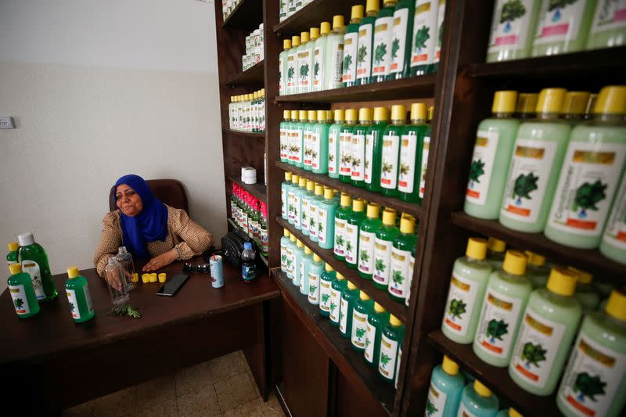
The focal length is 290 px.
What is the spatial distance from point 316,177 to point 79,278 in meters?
1.15

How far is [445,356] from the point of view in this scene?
771mm

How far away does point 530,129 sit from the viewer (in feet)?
1.81

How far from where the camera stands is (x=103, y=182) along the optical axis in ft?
7.94

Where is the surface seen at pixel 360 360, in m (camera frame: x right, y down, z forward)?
(0.18, 0.57, 1.07)

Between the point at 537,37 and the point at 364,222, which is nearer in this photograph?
the point at 537,37

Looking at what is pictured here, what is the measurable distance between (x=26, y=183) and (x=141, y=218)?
3.47 feet

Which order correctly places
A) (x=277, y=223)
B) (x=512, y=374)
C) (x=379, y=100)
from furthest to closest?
(x=277, y=223) > (x=379, y=100) > (x=512, y=374)

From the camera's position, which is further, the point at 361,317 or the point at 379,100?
the point at 379,100

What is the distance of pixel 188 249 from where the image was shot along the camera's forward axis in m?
1.93

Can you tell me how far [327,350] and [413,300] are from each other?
597mm

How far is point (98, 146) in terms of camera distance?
234cm

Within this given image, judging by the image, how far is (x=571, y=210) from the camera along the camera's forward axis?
20.3 inches

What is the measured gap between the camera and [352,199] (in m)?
1.12

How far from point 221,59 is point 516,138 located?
2448mm

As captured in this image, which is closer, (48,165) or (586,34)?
(586,34)

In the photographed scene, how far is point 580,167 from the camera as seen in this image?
1.62ft

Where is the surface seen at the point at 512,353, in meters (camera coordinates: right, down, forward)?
(0.45, 0.33, 0.65)

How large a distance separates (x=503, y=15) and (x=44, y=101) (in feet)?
9.44

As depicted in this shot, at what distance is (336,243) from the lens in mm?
1132

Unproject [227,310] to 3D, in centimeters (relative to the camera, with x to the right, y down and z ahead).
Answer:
(-43, 51, 145)

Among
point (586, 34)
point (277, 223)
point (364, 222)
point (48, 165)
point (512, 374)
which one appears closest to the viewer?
point (586, 34)

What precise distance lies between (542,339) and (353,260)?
0.58 meters
